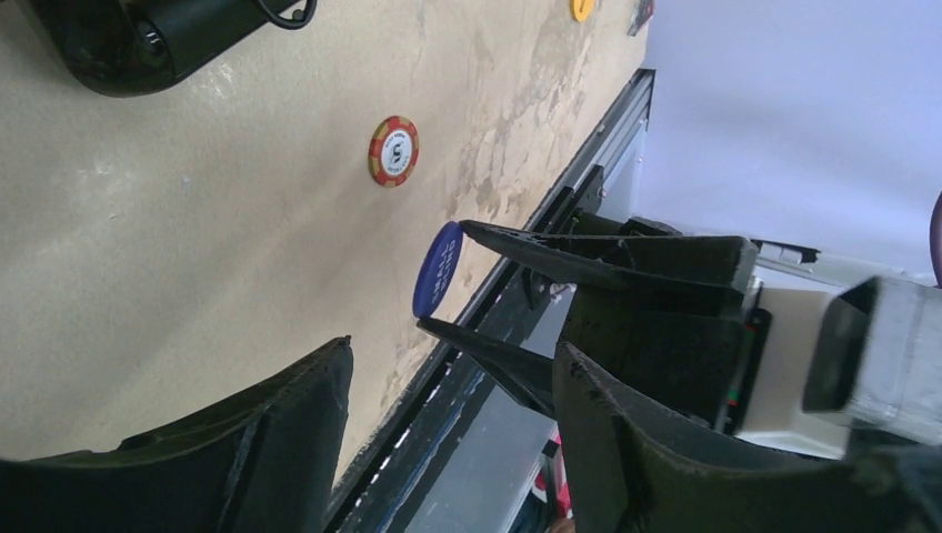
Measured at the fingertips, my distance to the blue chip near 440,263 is 2.7 in.
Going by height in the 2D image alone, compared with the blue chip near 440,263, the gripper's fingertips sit lower.
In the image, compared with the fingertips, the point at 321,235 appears higher.
